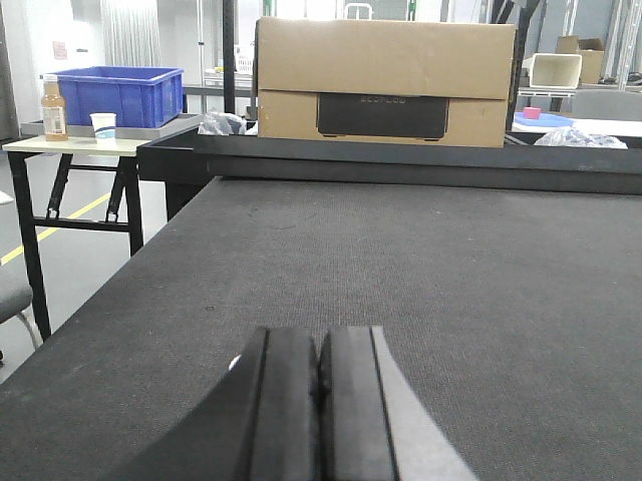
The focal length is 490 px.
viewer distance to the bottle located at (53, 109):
1583 mm
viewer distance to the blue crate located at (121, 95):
1596 mm
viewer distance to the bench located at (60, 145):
1555 mm
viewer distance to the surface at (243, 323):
445 mm
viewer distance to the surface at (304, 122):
861 mm
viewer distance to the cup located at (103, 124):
1585 mm
